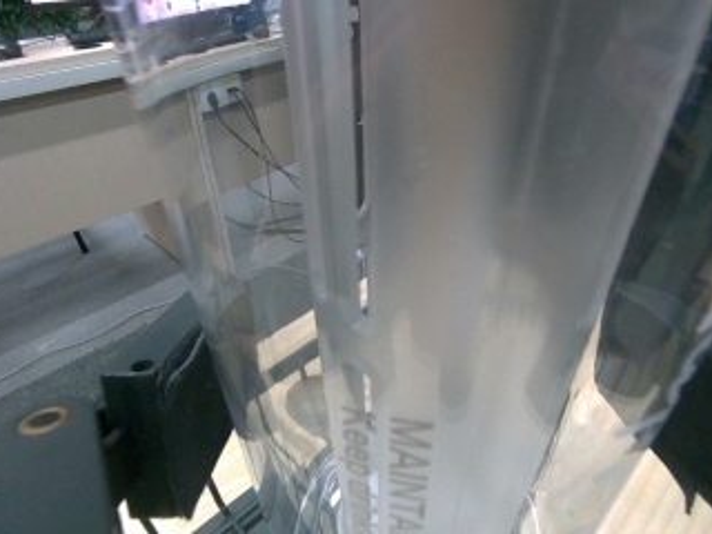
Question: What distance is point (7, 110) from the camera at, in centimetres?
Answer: 119.7 cm.

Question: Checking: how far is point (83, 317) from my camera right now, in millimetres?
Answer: 1606 mm.

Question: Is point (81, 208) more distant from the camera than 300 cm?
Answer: Nope.

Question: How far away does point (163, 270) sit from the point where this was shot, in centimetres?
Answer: 180.4 cm.

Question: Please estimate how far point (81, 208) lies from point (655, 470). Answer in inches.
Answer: 57.9 in.

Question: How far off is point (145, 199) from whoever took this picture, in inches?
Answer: 58.0 in.

